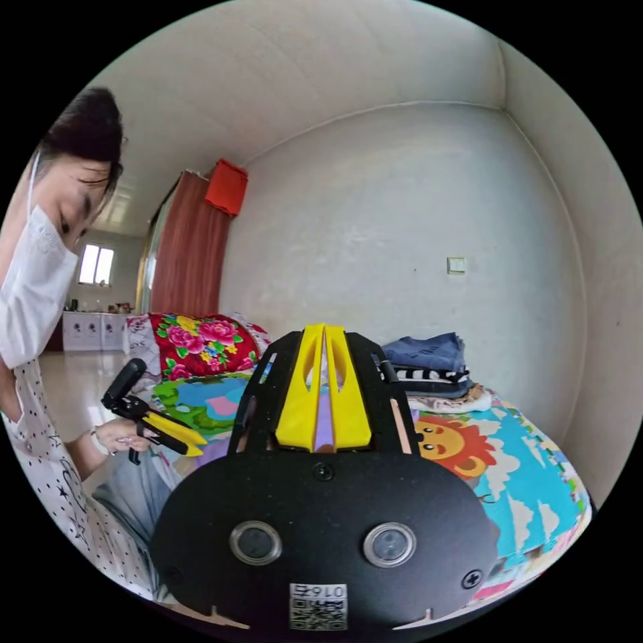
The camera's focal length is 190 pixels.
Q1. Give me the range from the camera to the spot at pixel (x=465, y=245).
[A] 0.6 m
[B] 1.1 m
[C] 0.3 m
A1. B

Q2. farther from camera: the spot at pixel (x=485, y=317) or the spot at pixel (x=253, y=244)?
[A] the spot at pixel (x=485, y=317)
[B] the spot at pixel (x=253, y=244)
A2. B

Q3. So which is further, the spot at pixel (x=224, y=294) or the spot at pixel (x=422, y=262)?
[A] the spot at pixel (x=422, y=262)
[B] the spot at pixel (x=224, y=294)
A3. B

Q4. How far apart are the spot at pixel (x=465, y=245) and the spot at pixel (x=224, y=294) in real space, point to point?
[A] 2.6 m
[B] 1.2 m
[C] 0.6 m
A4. A

